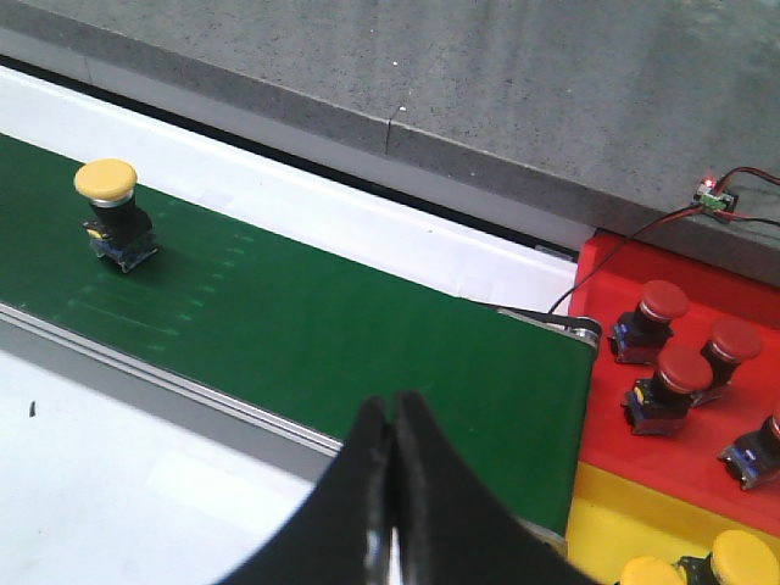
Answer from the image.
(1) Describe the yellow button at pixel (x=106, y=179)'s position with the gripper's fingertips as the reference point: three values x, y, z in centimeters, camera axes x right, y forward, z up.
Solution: (-18.4, 27.5, 9.6)
